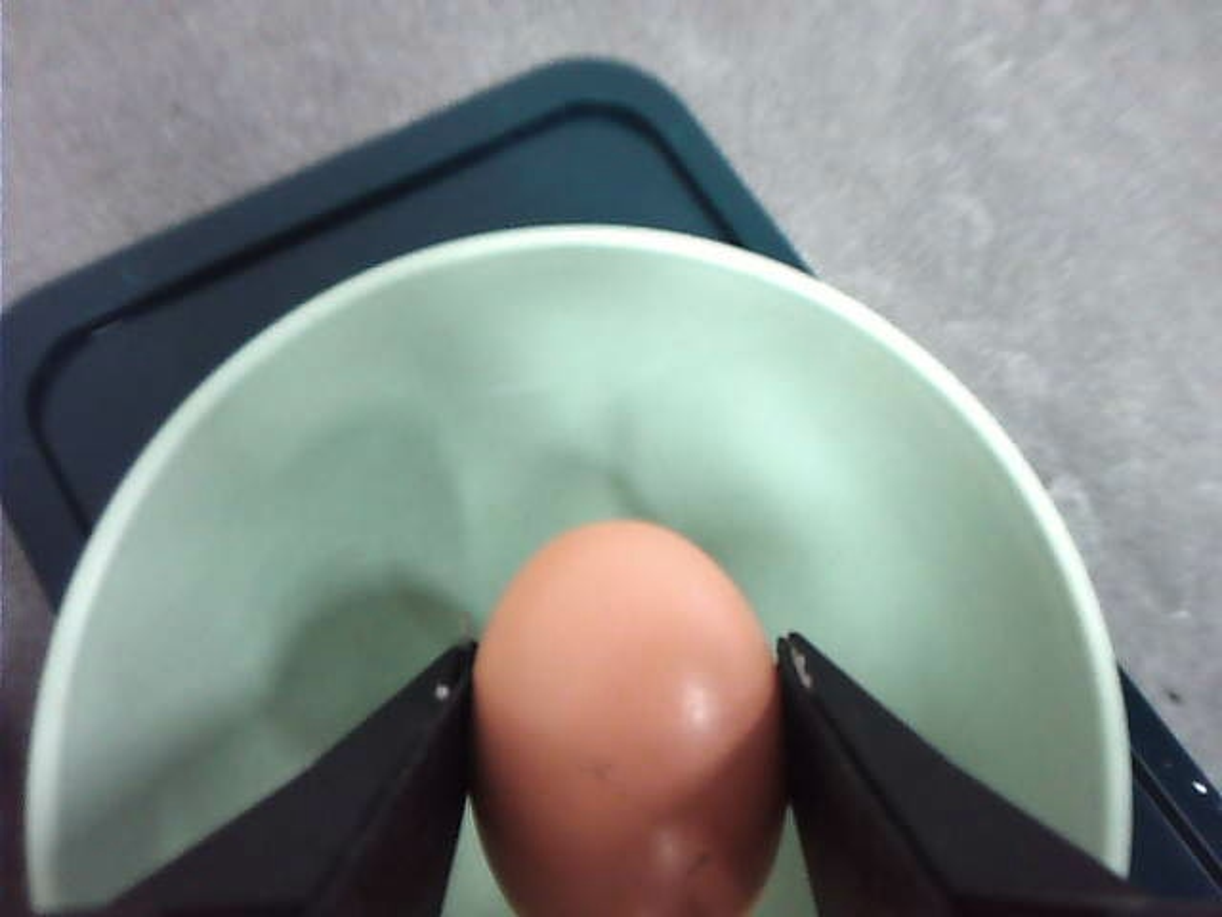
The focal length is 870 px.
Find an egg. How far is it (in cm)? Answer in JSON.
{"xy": [631, 774], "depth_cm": 9.3}
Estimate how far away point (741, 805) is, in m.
0.097
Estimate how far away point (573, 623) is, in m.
0.102
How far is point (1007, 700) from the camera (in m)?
0.129
